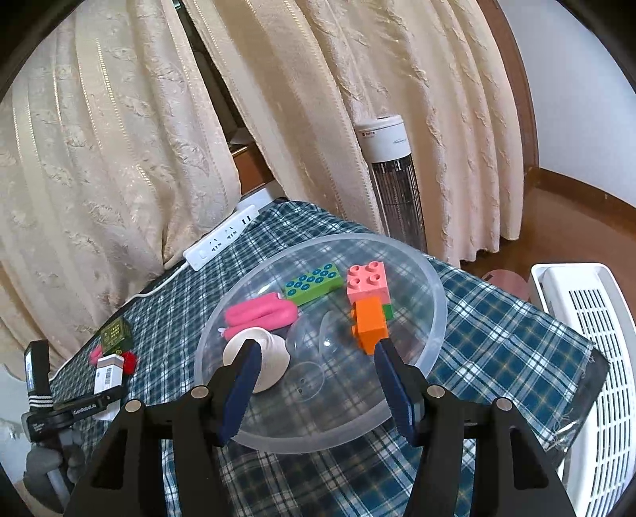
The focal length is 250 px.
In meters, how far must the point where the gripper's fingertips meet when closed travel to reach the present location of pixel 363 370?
0.065

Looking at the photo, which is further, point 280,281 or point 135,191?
point 135,191

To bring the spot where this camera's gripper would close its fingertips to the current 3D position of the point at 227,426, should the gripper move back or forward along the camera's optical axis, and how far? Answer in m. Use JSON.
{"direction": "back", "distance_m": 0.063}

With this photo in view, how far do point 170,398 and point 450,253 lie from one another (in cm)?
98.7

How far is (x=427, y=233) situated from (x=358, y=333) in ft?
2.666

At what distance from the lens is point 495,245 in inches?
40.79

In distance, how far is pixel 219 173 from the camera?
1.345ft

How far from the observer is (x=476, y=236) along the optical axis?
102.4 cm

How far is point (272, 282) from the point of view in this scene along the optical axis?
0.967 ft

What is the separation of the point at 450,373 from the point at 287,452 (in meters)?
0.118

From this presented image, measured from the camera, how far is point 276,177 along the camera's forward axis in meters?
0.531

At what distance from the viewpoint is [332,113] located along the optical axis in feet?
1.323

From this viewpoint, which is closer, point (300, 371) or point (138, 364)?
point (300, 371)

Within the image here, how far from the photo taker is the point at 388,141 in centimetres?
46.8

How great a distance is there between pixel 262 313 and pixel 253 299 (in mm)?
29

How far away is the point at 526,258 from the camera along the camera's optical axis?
981 millimetres

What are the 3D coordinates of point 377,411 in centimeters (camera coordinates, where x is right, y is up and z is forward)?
(3.0, -7.0, 11.5)

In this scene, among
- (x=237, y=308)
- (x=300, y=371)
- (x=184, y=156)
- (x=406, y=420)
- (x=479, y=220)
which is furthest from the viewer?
(x=479, y=220)

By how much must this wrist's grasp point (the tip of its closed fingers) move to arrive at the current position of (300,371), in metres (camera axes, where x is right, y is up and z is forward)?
(-0.017, -0.040, 0.066)

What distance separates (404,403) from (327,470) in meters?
0.098

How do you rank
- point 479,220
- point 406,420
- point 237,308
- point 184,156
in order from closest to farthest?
point 406,420, point 237,308, point 184,156, point 479,220

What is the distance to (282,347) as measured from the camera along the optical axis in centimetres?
20.6

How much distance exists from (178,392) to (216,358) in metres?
0.073

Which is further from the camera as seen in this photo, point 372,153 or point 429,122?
point 429,122

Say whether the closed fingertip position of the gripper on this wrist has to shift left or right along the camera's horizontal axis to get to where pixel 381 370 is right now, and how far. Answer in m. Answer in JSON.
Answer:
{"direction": "right", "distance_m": 0.026}

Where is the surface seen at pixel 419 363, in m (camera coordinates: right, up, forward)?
(0.058, -0.048, 0.128)

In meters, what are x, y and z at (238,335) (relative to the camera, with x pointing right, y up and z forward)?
(-0.077, -0.052, 0.220)
